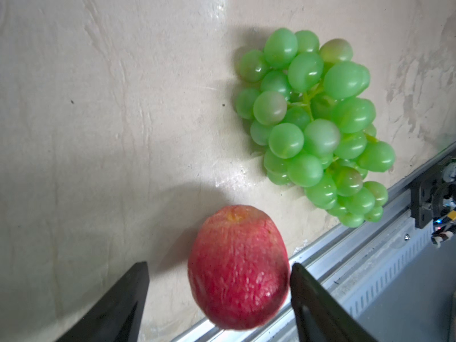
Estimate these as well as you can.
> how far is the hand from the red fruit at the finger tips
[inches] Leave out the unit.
0.7
